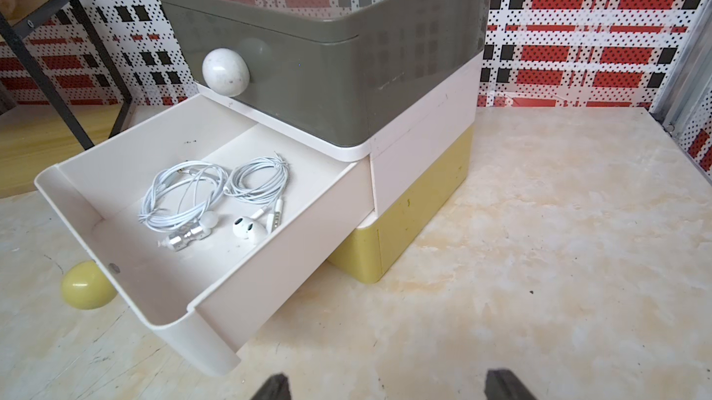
Treated as a south-up map, would the yellow ball knob near (89, 291) lie to the north of the white ball knob near (227, 78)? Answer: yes
To shove the white ball knob near (227, 78) toward the middle of the image, which side of it do you press on, left or right? Answer: left
In the camera image, does the white ball knob near (227, 78) fail to be on the gripper's left? Answer: no
